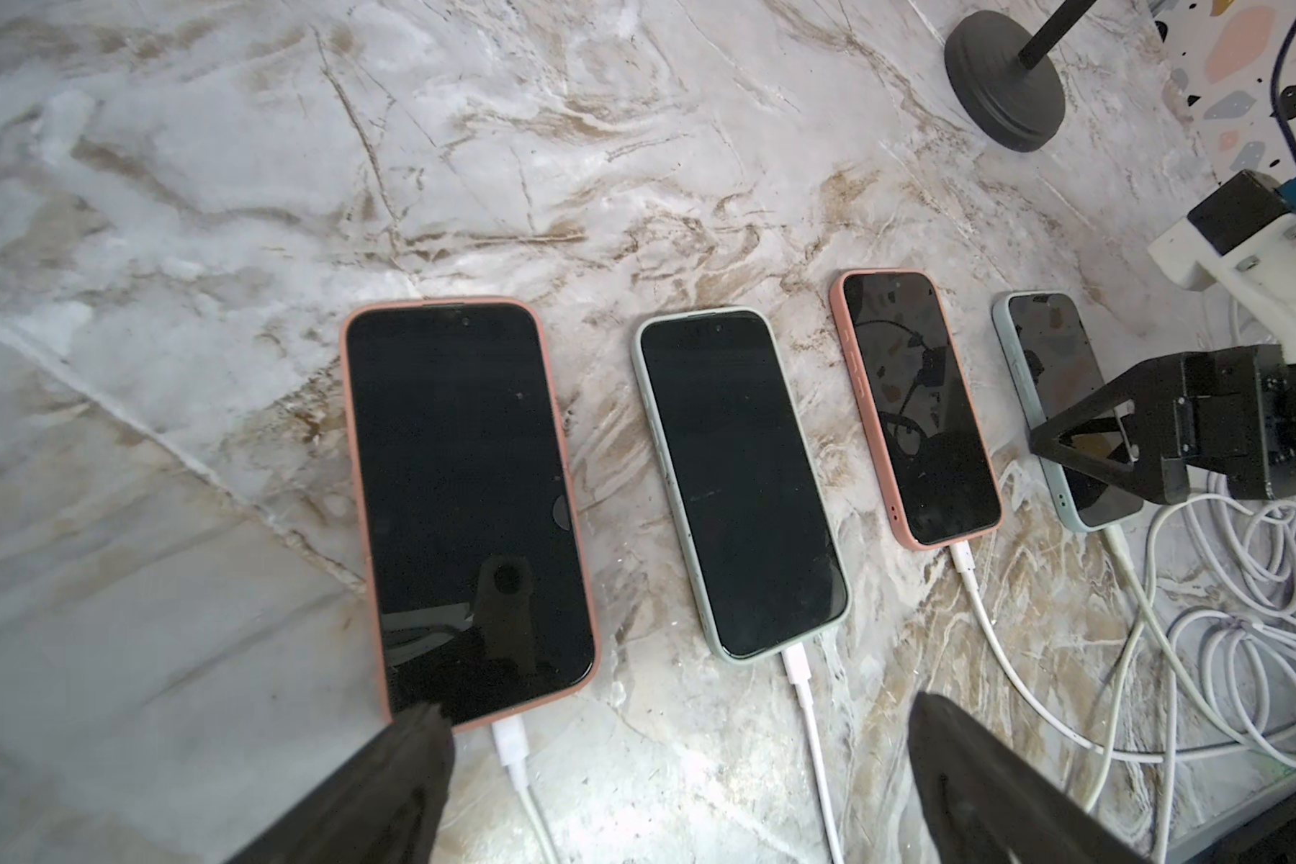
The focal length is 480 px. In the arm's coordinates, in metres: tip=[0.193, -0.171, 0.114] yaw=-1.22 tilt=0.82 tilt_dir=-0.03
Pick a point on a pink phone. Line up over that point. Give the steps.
Pink phone: at (939, 487)
Where the gripper would land: (586, 665)
Error right in the image ≈ 0.185 m
Error up in the image ≈ 0.075 m
Image right, in the arm's axes = (cos(yaw), sin(yaw)) = (cos(-1.22), sin(-1.22)) = (0.344, -0.939)
Image up, in the arm's axes = (-sin(yaw), cos(yaw)) = (0.939, 0.344)
Move = error right * image right + error up * image up = 0.185 * (0.344, -0.939) + 0.075 * (0.939, 0.344) = (0.134, -0.148) m
Target = tip + move = (0.193, -0.171) + (0.134, -0.148) = (0.327, -0.319) m
Length of the move = sqrt(0.134^2 + (-0.148)^2) = 0.200 m
Already lined up (within 0.02 m)? 0.200 >= 0.02, so no
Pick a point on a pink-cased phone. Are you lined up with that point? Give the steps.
Pink-cased phone: at (906, 538)
Where the gripper would land: (586, 665)
Error right in the image ≈ 0.163 m
Error up in the image ≈ 0.050 m
Image right, in the arm's axes = (cos(yaw), sin(yaw)) = (cos(-1.22), sin(-1.22)) = (0.344, -0.939)
Image up, in the arm's axes = (-sin(yaw), cos(yaw)) = (0.939, 0.344)
Move = error right * image right + error up * image up = 0.163 * (0.344, -0.939) + 0.050 * (0.939, 0.344) = (0.103, -0.136) m
Target = tip + move = (0.193, -0.171) + (0.103, -0.136) = (0.296, -0.307) m
Length of the move = sqrt(0.103^2 + (-0.136)^2) = 0.171 m
Lined up (within 0.02 m)? 0.171 >= 0.02, so no
